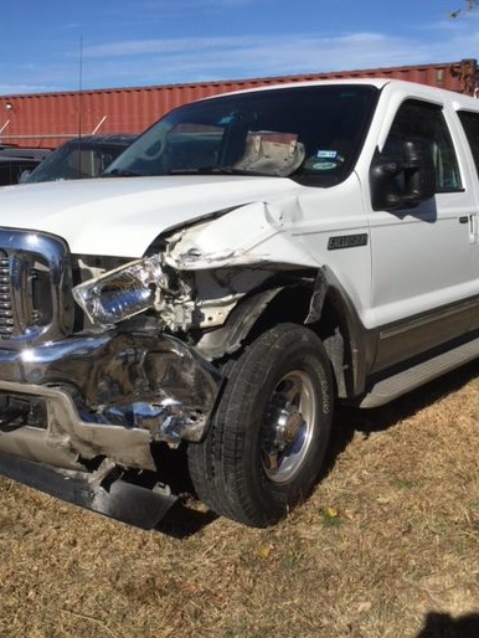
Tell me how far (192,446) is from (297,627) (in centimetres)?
80

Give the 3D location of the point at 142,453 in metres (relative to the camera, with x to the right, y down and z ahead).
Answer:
(-0.36, 0.50, 2.80)

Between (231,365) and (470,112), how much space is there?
3137mm

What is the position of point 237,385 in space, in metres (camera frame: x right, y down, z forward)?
(-0.01, 0.27, 3.06)

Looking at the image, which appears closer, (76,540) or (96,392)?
(96,392)

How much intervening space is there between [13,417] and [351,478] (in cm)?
184

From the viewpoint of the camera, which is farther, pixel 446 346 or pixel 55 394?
pixel 446 346

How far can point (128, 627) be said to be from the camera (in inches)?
110

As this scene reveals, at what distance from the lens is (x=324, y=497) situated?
374 centimetres

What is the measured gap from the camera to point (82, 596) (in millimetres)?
2974

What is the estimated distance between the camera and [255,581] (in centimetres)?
305

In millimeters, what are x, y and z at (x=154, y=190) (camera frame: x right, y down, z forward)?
(-380, -575, 3347)

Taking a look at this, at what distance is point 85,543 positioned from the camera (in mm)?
3346

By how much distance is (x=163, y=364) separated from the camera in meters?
2.83

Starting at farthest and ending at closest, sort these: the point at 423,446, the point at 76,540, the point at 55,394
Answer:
the point at 423,446 > the point at 76,540 > the point at 55,394

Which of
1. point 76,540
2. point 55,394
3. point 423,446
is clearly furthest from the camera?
point 423,446

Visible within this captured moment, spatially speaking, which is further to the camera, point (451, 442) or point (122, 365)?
point (451, 442)

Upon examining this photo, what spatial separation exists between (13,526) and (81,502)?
2.28 feet

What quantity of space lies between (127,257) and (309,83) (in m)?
2.25

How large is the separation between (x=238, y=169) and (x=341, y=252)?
29.7 inches

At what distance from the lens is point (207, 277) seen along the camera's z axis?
9.63 feet

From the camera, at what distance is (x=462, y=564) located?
315cm

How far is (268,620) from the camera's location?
2.82m
